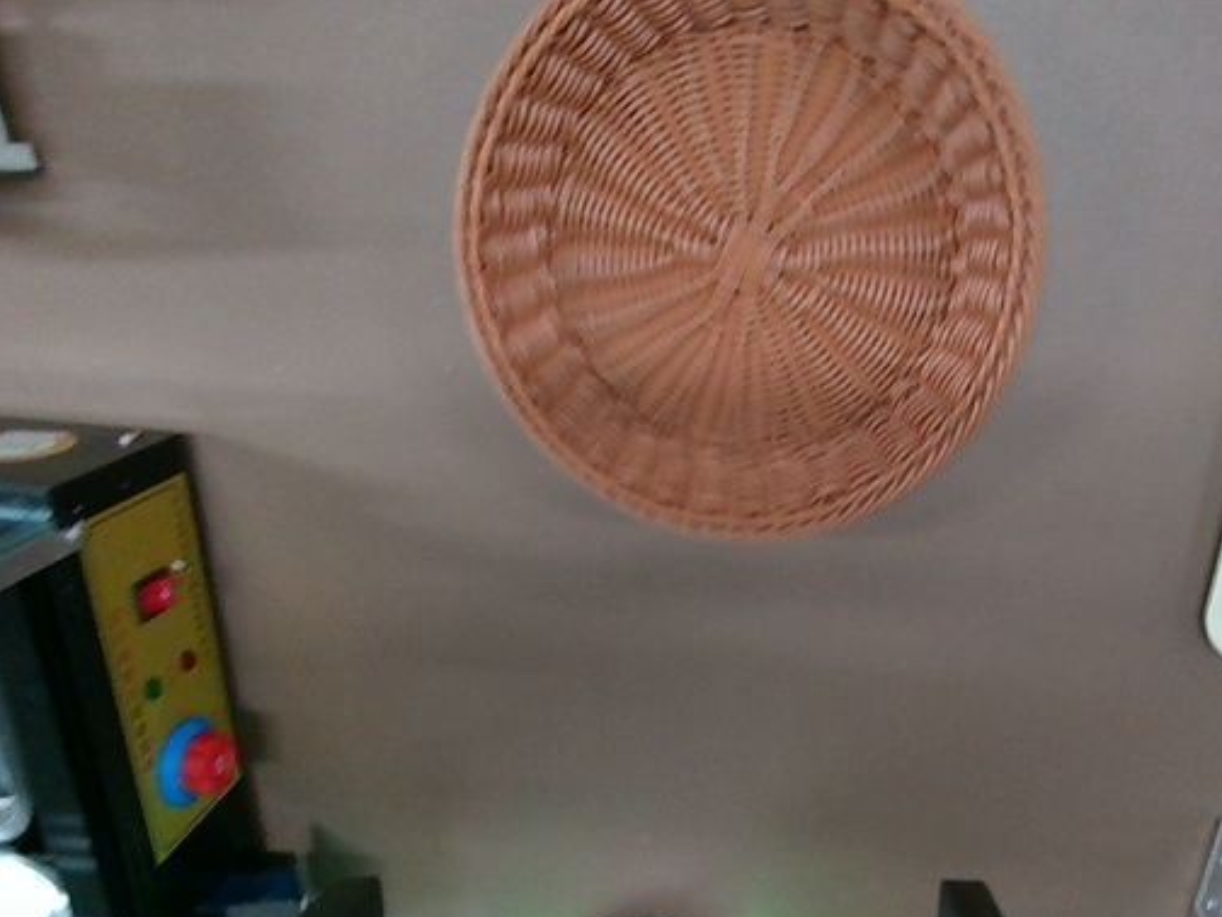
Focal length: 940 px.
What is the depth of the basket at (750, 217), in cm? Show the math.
Actual span ≈ 29.0 cm
Edges: (461, 268), (1041, 268)
Apparent span = 1041 - 461 = 580 px
Depth = focal length * actual span / apparent span = 940 * 29.0 / 580 = 47.0 cm
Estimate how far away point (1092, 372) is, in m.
0.530
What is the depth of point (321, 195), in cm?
52.4
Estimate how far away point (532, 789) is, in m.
0.682
